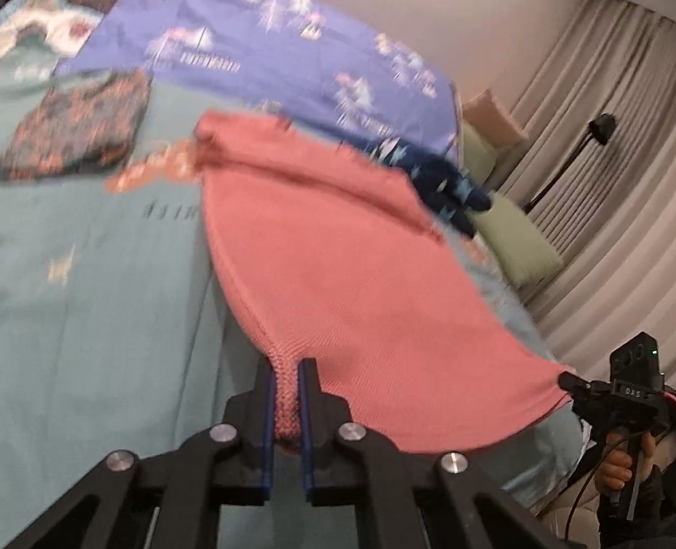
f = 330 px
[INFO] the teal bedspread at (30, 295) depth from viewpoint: 17.3 cm
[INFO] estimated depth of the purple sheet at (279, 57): 89.9 cm
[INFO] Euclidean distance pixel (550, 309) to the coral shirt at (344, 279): 150.1 cm
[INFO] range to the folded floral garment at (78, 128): 33.6 cm
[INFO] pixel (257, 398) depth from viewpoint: 9.2 cm
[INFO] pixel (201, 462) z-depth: 6.0 cm
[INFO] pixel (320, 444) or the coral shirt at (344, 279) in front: Pixel (320, 444)
